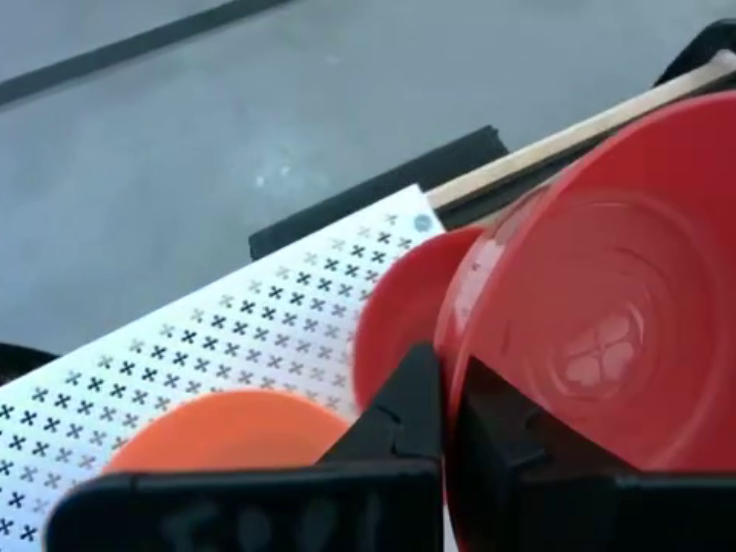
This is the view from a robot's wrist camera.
depth from camera for pixel (126, 394)
[feet] -> 0.8
checking depth order, pixel (200, 117) or pixel (446, 258) nearer the camera? -> pixel (446, 258)
Calculate the distance from pixel (128, 43) to pixel (497, 92). [feet] -> 3.6
Please tell me whether pixel (23, 466) or pixel (497, 92) is farther from the camera. -> pixel (497, 92)
What's the distance to pixel (135, 29) from the camera position, in feet? -> 4.9
Pixel (128, 43) — depth, in feet? -> 4.9
